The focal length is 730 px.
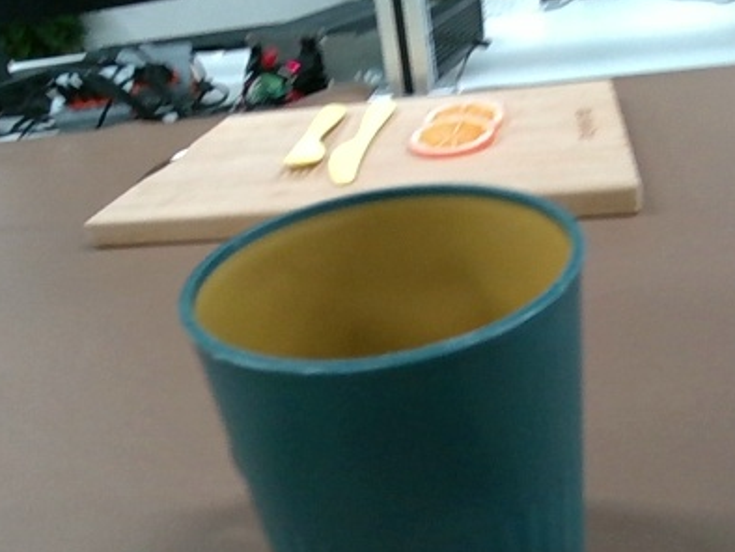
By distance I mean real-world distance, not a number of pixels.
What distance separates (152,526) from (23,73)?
2.866 feet

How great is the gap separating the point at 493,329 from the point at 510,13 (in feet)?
3.568

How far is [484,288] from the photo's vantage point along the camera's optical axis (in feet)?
0.563

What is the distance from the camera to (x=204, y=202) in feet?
1.491

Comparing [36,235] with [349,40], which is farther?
[349,40]

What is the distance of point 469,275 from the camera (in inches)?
6.83

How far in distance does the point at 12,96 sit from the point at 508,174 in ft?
2.501

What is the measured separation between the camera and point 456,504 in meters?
0.126

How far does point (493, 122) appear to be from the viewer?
0.489 metres

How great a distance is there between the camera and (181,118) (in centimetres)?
79.2

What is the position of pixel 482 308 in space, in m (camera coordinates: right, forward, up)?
(0.028, 0.173, -0.008)

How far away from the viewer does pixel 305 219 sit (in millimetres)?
173

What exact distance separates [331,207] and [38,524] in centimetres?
14.8

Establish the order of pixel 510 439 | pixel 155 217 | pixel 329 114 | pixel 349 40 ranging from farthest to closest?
pixel 349 40, pixel 329 114, pixel 155 217, pixel 510 439

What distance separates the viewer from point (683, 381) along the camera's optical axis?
240 millimetres

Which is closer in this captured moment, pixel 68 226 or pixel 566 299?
pixel 566 299

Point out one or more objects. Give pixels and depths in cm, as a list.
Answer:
- cup (392, 433): 11.8 cm

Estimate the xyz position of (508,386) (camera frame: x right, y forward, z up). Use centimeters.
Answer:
(2.4, 12.1, -1.9)
